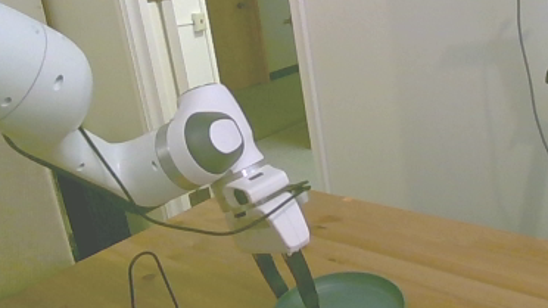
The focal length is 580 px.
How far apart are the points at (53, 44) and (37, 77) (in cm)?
3.6
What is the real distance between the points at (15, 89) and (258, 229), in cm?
39.7
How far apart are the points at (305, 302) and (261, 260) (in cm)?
11.1
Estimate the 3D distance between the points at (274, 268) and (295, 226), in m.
0.154
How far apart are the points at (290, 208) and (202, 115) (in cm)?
16.8
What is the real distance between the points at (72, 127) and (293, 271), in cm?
35.9
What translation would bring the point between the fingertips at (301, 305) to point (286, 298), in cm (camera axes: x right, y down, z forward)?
-2.5, 0.0, 3.3
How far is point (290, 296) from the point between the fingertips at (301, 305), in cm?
4.1
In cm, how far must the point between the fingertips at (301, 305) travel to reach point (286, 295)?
4.2
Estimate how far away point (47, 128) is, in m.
0.557
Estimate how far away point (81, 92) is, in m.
0.561
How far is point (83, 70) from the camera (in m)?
0.565
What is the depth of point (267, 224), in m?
0.789
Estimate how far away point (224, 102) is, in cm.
81.0
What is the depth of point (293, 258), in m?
0.793
